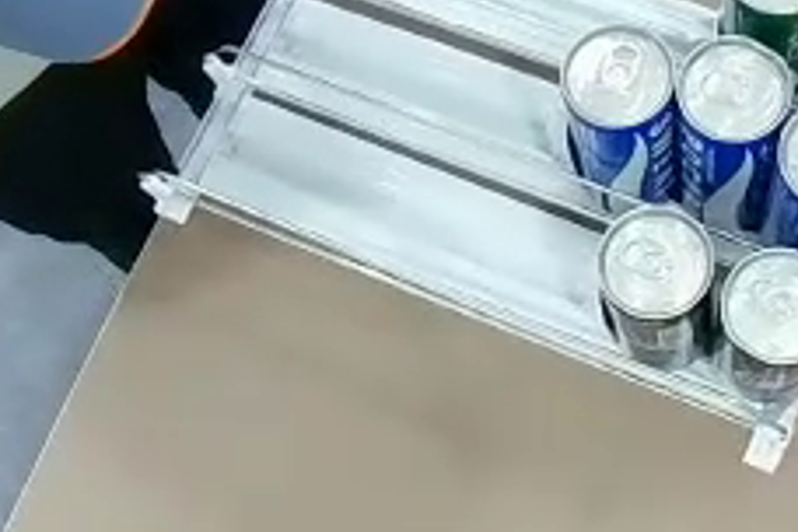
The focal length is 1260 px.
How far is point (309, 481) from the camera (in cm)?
66.5
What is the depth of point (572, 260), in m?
0.67
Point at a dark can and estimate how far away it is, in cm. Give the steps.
Pixel: (659, 260)
Edge pixels: (600, 288), (708, 288)
Size in pixels = 708 - 600 = 108 px
True size ≈ 4.7 cm
Depth = focal length * true size / size in pixels = 1260 * 4.7 / 108 = 54.8 cm
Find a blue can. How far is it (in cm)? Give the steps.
Pixel: (736, 85)
Edge pixels: (680, 136), (775, 136)
Size in pixels = 775 - 680 = 95 px
True size ≈ 4.1 cm
Depth = focal length * true size / size in pixels = 1260 * 4.1 / 95 = 54.4 cm
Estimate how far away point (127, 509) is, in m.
0.67
